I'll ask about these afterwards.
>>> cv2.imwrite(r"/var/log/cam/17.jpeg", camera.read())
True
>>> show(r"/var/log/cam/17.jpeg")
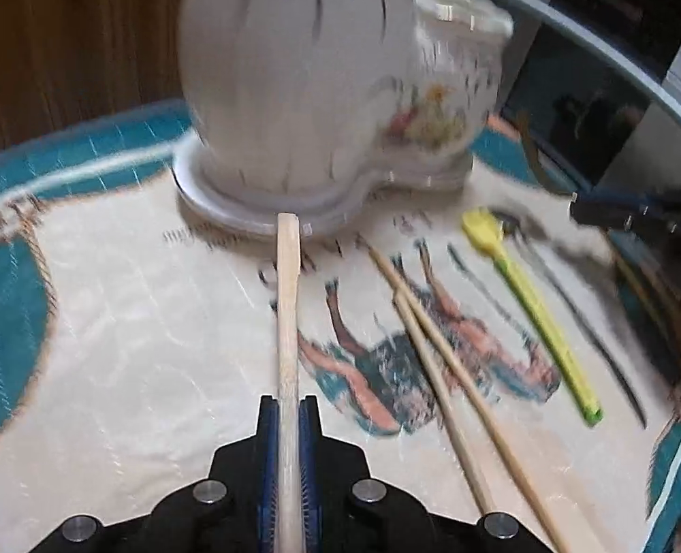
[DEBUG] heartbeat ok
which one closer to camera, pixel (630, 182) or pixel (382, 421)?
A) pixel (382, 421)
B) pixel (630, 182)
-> A) pixel (382, 421)
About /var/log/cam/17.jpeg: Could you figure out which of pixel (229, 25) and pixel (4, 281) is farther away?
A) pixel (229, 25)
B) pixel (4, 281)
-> B) pixel (4, 281)
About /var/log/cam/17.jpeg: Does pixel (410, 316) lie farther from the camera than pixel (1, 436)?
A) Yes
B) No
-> A) Yes
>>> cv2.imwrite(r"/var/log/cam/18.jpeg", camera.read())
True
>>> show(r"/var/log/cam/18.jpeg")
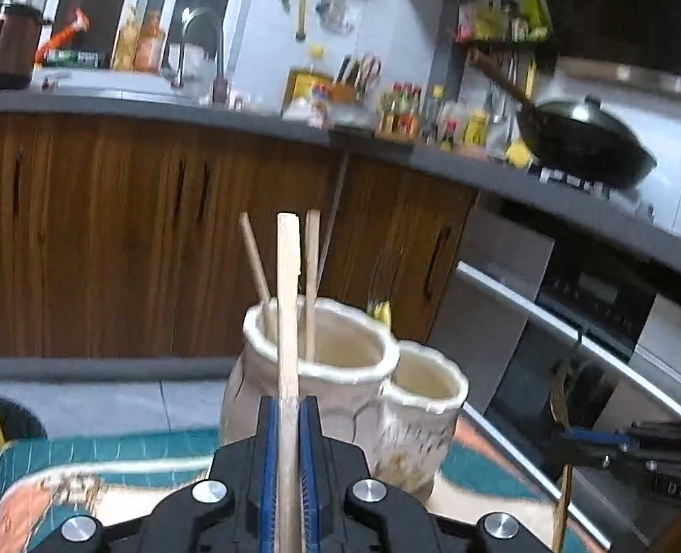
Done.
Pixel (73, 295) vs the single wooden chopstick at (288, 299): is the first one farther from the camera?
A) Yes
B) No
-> A) Yes
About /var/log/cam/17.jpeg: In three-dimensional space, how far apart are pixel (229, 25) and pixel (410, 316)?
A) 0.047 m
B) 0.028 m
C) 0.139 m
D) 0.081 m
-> C) 0.139 m
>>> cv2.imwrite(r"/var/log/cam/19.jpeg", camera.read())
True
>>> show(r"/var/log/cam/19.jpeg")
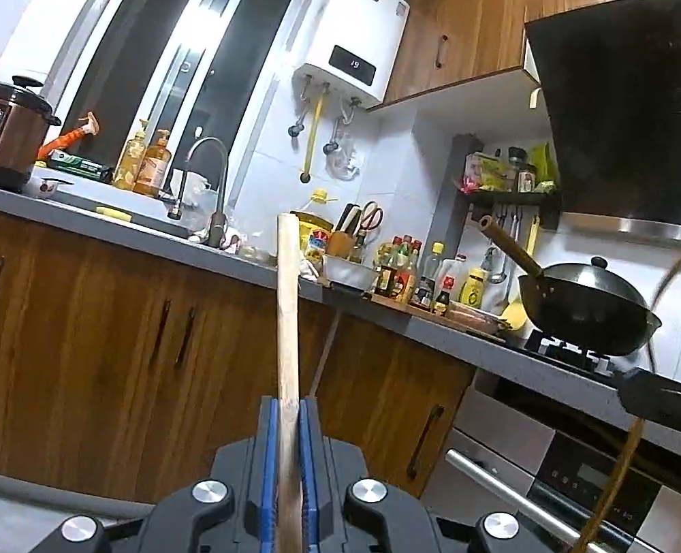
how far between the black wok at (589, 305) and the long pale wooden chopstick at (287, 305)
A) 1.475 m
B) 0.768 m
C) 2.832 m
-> B) 0.768 m
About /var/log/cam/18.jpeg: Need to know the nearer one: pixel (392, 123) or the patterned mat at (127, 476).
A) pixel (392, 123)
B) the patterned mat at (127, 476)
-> B) the patterned mat at (127, 476)
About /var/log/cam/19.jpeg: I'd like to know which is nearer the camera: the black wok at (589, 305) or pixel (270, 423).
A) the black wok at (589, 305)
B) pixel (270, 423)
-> B) pixel (270, 423)
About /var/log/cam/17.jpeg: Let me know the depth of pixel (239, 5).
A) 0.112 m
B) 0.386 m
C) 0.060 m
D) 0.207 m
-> A) 0.112 m
